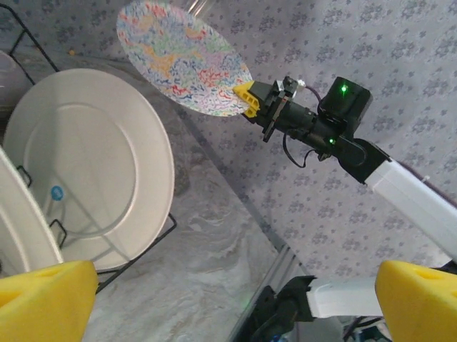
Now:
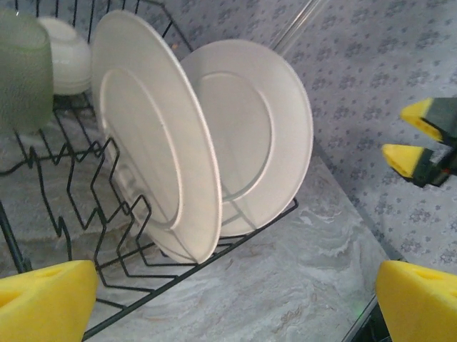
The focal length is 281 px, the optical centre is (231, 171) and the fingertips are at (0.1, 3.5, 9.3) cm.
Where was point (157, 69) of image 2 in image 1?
out of view
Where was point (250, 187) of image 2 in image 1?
[121, 220]
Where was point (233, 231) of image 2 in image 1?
[108, 264]
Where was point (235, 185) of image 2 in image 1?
[105, 219]
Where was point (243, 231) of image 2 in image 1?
[118, 264]
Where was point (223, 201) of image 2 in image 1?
[93, 236]
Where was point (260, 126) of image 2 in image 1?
[124, 161]
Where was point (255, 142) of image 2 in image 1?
[120, 177]
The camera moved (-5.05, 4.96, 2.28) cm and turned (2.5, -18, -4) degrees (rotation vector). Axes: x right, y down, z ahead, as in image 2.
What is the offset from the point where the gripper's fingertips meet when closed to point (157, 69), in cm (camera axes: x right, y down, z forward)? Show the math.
Same point in image 1: out of view, so can't triangulate
Depth ≈ 20.2 cm
Right of the camera = (x - centre x) * depth / focal length = (157 - 231) * 20.2 / 281 = -5.3 cm
Down from the camera = (y - centre y) * depth / focal length = (69 - 171) * 20.2 / 281 = -7.3 cm
Offset = (right, down, depth) - fingertips = (-5.3, -7.3, 20.2) - (0.1, 3.5, 9.3) = (-5.4, -10.8, 10.9) cm
Between the fingers? no
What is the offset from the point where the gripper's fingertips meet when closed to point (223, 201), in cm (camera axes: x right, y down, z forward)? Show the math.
Same point in image 1: (93, 236)
Lens distortion: small
With the camera's turn undone = (93, 236) rotated by (-2.5, 18, 4) degrees = (186, 236)
Disparity in x = 186 - 223 = -37 px
Pixels from centre = 186 - 231 = -45 px
Depth = (focal length * move right - pixels from centre * move ahead) / disparity = (281 * (-5.05) - (-45) * 2.28) / (-37) = (-1419.05 - (-102.6)) / (-37) = -1316.45 / (-37) = 35.6 cm
Right of the camera = (x - centre x) * depth / focal length = (223 - 231) * 35.6 / 281 = -1.0 cm
Down from the camera = (y - centre y) * depth / focal length = (201 - 171) * 35.6 / 281 = 3.8 cm
Offset = (right, down, depth) - fingertips = (-1.0, 3.8, 35.6) - (0.1, 3.5, 9.3) = (-1.1, 0.3, 26.3) cm
Between the fingers? no
